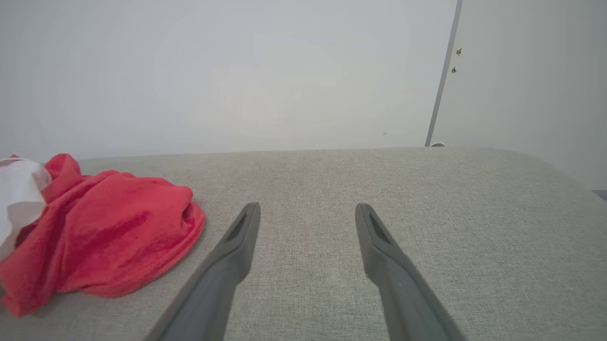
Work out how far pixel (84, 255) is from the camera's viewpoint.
The range from the camera to pixel (84, 255) is 18.4 centimeters.
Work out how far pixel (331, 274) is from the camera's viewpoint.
The range from the camera to pixel (331, 274) is 19.5 centimeters.
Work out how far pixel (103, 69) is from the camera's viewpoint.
The range from the camera to pixel (103, 69) is 49.8 centimeters.
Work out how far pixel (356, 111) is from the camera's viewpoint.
The range from the camera to pixel (356, 111) is 52.9 centimeters.
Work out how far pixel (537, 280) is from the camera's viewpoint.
The range from the camera to pixel (537, 280) is 17.9 centimeters.
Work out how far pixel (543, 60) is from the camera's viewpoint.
The range from the camera to pixel (543, 60) is 50.7 centimeters.
